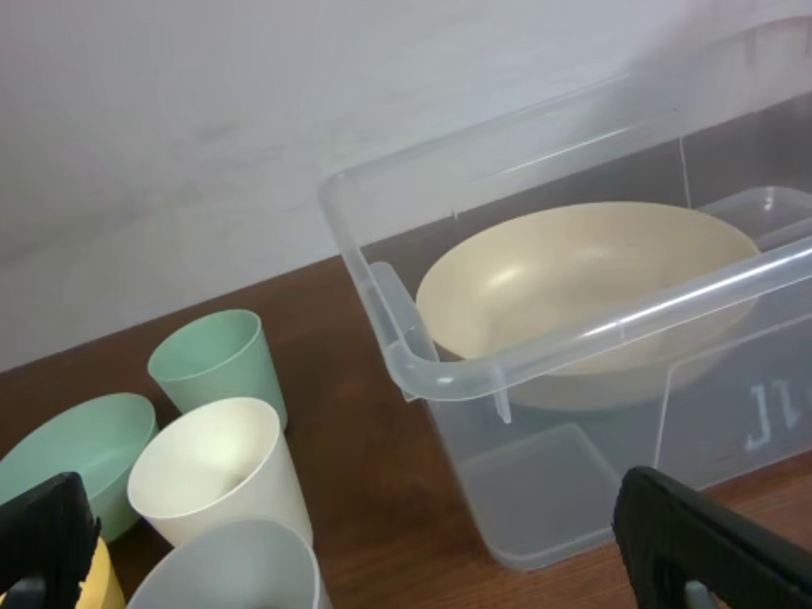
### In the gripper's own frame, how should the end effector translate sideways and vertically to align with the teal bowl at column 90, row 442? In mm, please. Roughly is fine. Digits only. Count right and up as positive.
[-205, -203]

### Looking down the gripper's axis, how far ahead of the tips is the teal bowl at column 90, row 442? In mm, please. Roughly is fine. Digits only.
255

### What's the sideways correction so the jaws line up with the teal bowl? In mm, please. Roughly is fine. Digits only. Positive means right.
-205

